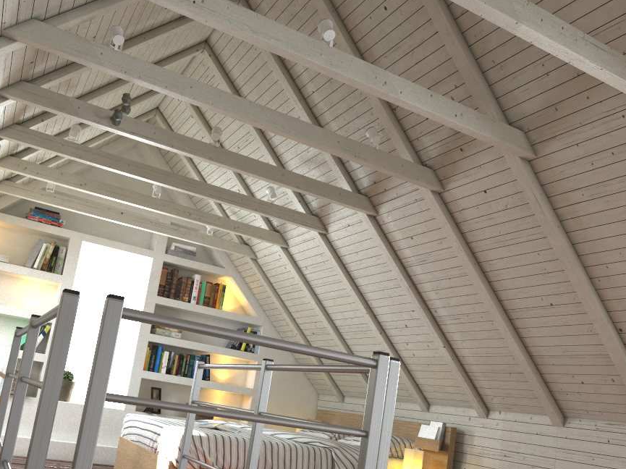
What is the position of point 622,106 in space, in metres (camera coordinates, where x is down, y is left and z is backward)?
(-0.46, -1.13, -2.44)

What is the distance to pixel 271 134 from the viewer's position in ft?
14.0

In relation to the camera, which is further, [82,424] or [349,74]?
[349,74]

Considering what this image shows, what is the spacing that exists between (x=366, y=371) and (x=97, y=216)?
3.65 m

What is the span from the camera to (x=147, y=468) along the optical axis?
3.83m

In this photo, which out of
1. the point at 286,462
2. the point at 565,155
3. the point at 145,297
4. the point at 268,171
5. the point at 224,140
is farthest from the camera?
the point at 145,297

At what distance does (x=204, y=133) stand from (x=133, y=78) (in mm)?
2191

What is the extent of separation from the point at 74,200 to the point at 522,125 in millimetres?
3328

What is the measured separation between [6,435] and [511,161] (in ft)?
7.45

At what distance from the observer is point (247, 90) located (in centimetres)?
420

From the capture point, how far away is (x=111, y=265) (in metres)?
5.64

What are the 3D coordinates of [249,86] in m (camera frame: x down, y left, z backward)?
(-0.93, 0.41, -4.16)

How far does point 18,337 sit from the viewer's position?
2.58 meters

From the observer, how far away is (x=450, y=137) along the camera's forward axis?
3.13 metres

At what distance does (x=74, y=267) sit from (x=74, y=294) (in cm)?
420

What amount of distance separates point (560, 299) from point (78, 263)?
394 centimetres

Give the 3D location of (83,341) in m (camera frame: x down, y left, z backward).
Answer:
(0.93, 2.01, -5.45)

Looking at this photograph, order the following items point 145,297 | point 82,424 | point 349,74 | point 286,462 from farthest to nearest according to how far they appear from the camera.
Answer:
point 145,297 → point 286,462 → point 349,74 → point 82,424

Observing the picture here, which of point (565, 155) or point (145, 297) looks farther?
point (145, 297)

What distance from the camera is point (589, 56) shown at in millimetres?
2126

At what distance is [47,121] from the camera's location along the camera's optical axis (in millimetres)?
3714

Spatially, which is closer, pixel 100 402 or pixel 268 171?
pixel 100 402

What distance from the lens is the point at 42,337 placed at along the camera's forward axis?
499 centimetres
